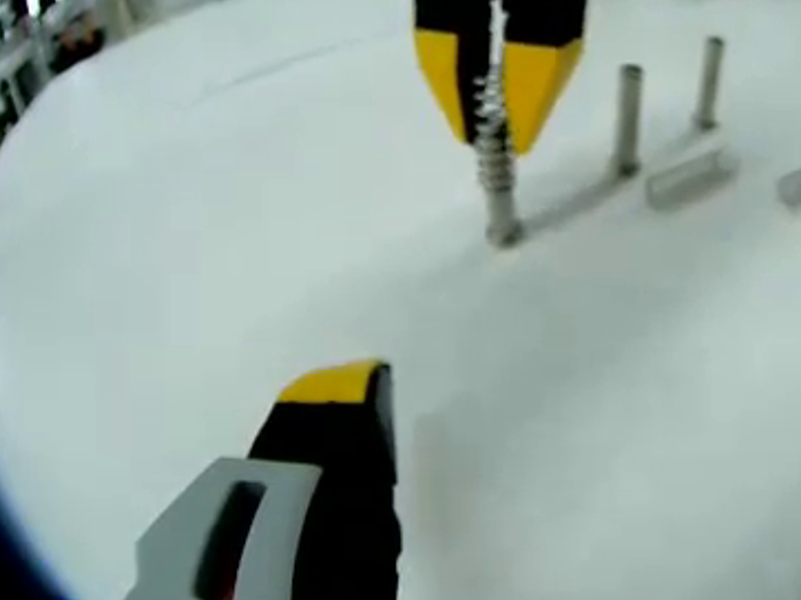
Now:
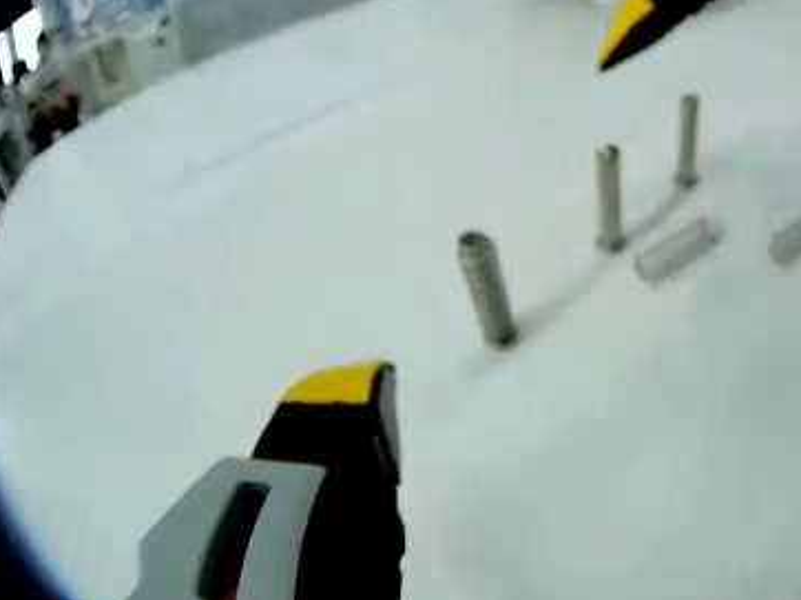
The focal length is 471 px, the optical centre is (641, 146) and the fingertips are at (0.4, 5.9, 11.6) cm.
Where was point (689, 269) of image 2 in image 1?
[700, 200]
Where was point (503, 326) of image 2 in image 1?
[509, 226]
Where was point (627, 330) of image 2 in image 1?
[634, 251]
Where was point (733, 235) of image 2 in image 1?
[745, 174]
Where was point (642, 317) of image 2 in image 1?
[650, 240]
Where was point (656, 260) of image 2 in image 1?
[667, 186]
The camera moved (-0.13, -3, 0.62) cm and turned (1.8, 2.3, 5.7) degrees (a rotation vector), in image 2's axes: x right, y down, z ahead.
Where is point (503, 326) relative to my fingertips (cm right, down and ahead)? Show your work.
In image 1: (509, 226)
Lens distortion: too large to triangulate
Depth by eye ≈ 18.2 cm
Right of the camera ≈ -5.8 cm
Down from the camera ≈ 7.6 cm
Offset = (right, down, depth) − fingertips = (-5.8, 7.6, 18.2) − (0.4, 5.9, 11.6) = (-6.2, 1.7, 6.6) cm
Between the fingers? no
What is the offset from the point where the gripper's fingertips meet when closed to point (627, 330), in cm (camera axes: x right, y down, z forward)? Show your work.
In image 1: (634, 251)
Lens distortion: too large to triangulate
Depth by eye ≈ 19.5 cm
Right of the camera ≈ -0.6 cm
Down from the camera ≈ 8.1 cm
Offset = (right, down, depth) − fingertips = (-0.6, 8.1, 19.5) − (0.4, 5.9, 11.6) = (-1.0, 2.2, 7.9) cm
Between the fingers? no
